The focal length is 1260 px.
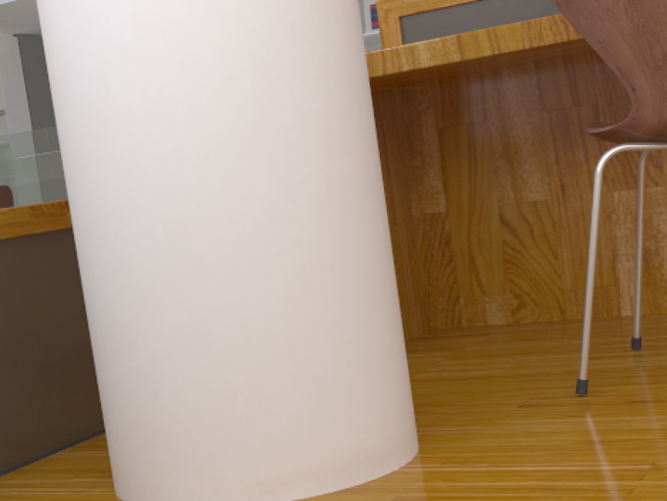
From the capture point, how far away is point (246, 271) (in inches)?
60.2

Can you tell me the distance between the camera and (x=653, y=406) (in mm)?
1814

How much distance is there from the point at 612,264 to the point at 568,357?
1.54 feet

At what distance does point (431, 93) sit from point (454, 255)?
0.36 m

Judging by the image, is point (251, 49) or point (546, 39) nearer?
point (251, 49)

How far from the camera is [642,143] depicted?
6.33 feet

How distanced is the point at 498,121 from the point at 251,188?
1.34m

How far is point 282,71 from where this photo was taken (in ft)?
5.05

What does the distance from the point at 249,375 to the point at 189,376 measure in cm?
7

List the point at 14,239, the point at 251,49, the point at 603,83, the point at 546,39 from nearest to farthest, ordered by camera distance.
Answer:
the point at 251,49 → the point at 14,239 → the point at 546,39 → the point at 603,83

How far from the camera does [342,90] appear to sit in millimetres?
1602

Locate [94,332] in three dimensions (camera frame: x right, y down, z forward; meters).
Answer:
(-0.32, 0.11, 1.65)

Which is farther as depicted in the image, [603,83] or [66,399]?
[603,83]

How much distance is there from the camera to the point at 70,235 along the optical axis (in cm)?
215

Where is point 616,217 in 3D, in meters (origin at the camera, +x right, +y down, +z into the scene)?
(0.59, -0.07, 2.69)

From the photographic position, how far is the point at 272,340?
1.54m

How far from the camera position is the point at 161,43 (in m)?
1.51

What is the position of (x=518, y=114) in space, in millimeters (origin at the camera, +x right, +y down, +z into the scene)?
(393, -289, 2750)

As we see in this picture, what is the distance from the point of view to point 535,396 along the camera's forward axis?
6.53 ft

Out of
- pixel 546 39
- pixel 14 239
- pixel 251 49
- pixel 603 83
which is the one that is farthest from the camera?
pixel 603 83

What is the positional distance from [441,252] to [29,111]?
10259 millimetres

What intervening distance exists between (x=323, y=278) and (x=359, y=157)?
17cm

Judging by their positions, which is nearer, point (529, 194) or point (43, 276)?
point (43, 276)
